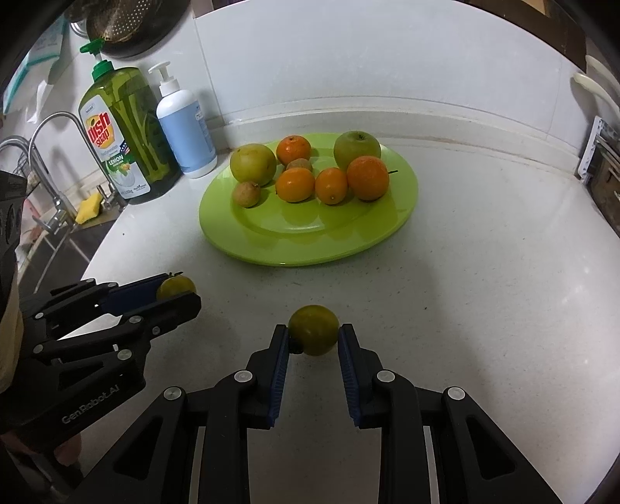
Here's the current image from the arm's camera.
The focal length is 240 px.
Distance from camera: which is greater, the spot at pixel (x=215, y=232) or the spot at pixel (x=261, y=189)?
The spot at pixel (x=261, y=189).
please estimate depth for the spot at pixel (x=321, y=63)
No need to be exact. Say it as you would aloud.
Twenty-four centimetres.
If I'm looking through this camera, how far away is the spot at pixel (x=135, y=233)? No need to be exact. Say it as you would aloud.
Twenty-five centimetres.
